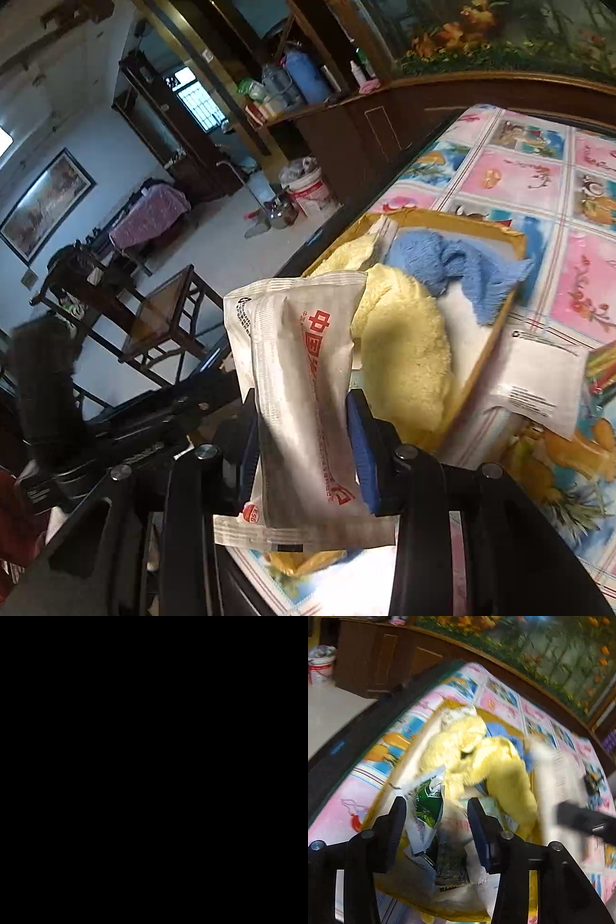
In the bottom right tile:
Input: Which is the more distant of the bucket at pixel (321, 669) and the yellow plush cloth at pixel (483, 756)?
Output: The bucket.
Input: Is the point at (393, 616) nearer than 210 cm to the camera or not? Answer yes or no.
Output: Yes.
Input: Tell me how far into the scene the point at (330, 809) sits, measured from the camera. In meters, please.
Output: 0.133 m.
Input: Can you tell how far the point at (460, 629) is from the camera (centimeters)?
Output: 99.7 cm.
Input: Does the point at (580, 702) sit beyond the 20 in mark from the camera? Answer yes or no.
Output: Yes.
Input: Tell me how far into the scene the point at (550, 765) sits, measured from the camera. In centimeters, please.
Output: 11.2 cm.
